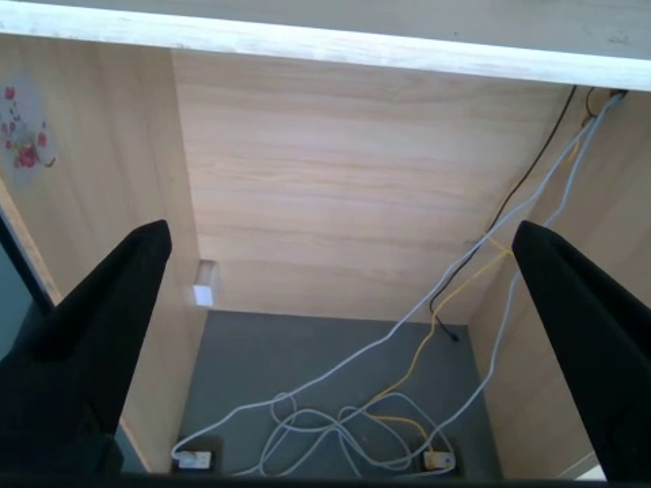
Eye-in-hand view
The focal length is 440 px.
Q: Quick one: depth of the point at 411,171?
A: Approx. 96.8 cm.
Q: Please tell me the depth of the point at 379,292 as seen from the camera.
A: Approx. 124.3 cm.
Q: depth of the point at 7,206
A: Approx. 40.5 cm.
Q: Report the depth value at the point at 315,410.
A: Approx. 114.6 cm.
